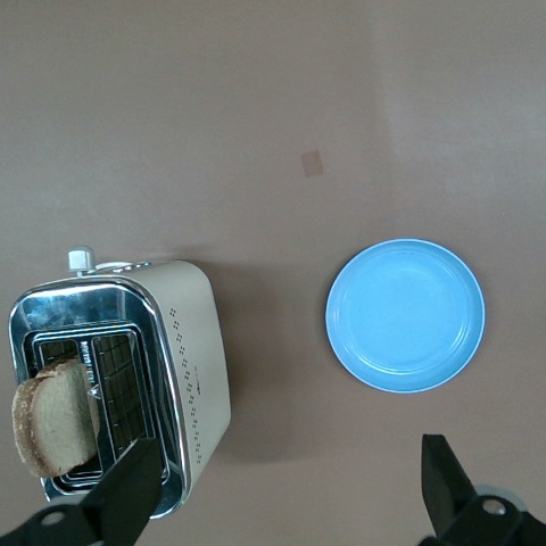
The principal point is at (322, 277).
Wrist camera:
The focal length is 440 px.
### What would the camera-frame (x right, y up, z backward) coordinates of the toaster be, in cm, if you shifted the origin to the gripper's fingertips?
(-15.9, 2.0, -24.1)

